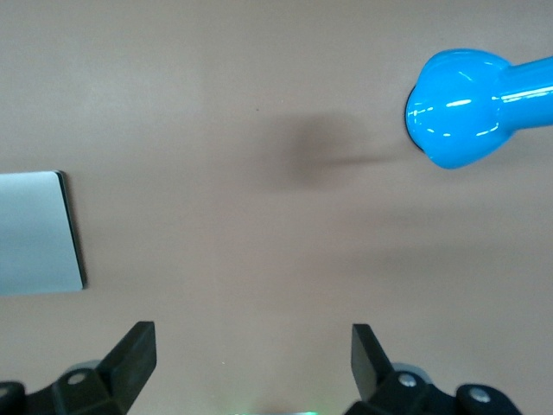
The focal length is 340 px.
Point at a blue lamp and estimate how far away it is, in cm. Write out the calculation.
Position in the image: (471, 98)
Edges: (479, 50), (479, 159)
Span in the image = 159 - 50 = 109 px
Real span: about 9.9 cm
Depth = focal length * real span / span in the image = 340 * 9.9 / 109 = 30.9 cm
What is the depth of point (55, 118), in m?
0.534
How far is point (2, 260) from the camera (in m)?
0.572
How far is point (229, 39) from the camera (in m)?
0.516
